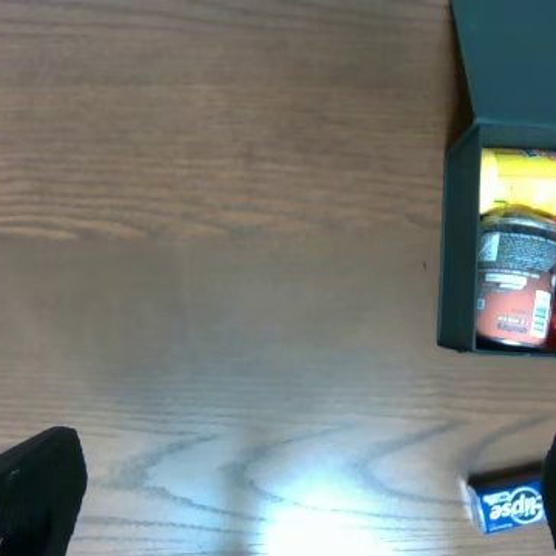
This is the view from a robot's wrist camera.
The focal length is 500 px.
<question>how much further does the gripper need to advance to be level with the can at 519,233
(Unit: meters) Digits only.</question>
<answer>0.307</answer>
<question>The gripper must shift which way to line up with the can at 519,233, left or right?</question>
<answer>right</answer>
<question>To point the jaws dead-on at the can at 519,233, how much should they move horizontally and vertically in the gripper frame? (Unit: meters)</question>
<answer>0.169 right, 0.074 down</answer>
